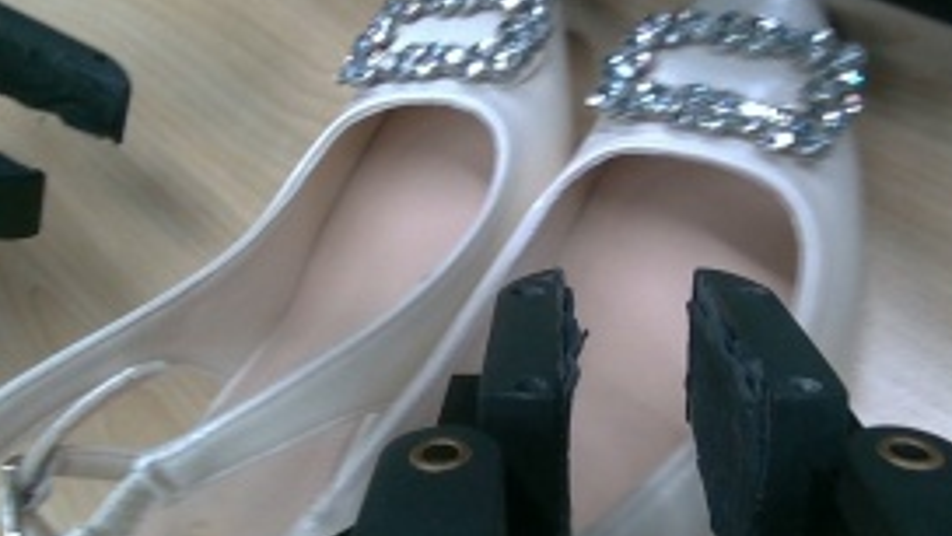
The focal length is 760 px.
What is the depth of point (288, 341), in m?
0.228
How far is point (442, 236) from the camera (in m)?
0.225
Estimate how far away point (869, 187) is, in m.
0.190
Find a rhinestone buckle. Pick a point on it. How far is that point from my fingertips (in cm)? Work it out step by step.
Where the fingertips would meet: at (628, 352), depth ≈ 11.2 cm
Rhinestone buckle: at (796, 127), depth ≈ 15.7 cm
Ahead = object depth - fingertip depth = 15.7 - 11.2 = 4.5 cm
Right of the fingertips ≈ 3.8 cm
Down from the fingertips ≈ -4.3 cm
Distance = √(ahead² + right² + down²) = √(4.5² + 3.8² + (-4.3)²) = 7.3 cm
